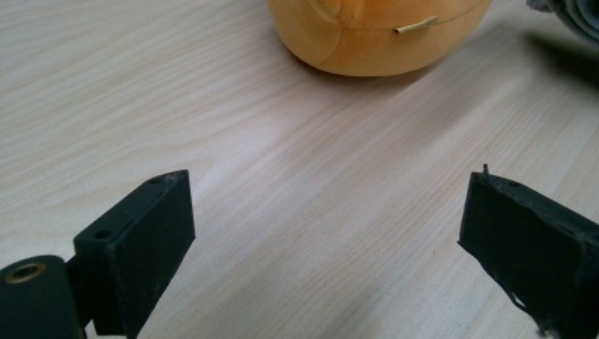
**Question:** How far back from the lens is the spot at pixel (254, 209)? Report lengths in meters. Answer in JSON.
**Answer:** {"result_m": 0.143}

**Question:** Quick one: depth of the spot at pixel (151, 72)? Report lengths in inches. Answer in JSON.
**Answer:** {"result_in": 7.3}

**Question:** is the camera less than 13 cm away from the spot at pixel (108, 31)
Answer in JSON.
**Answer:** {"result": false}

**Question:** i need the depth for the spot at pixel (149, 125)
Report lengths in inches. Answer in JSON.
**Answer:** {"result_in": 6.4}

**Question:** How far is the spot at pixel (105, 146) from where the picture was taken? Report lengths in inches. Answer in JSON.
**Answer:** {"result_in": 6.0}

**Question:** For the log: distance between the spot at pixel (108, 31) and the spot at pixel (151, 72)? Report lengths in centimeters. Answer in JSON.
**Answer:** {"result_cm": 5.4}

